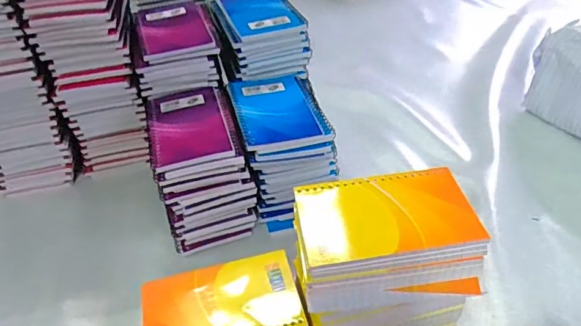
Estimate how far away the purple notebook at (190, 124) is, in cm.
50.5
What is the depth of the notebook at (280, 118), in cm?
52.0
